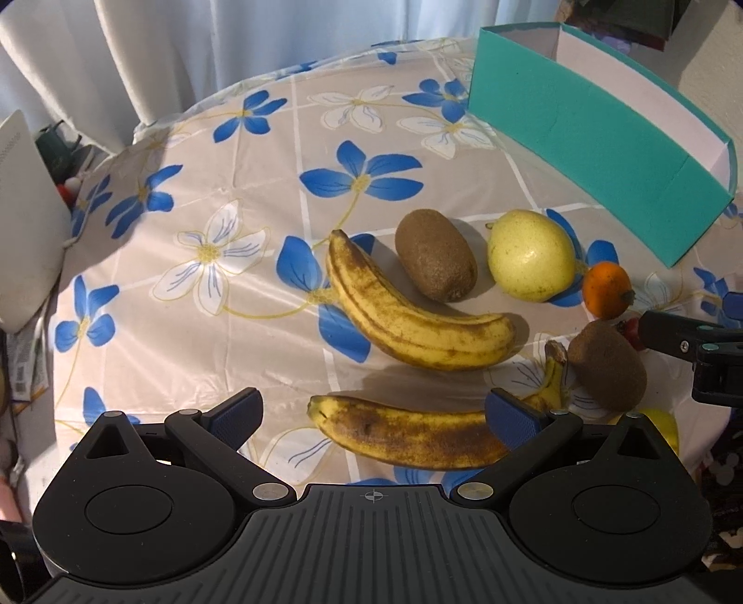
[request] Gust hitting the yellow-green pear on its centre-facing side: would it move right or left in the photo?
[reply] right
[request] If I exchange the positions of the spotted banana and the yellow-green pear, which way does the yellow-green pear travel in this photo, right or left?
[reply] left
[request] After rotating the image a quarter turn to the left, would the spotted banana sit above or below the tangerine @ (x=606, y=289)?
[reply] below
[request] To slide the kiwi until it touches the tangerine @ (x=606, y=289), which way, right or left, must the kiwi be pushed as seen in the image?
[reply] right
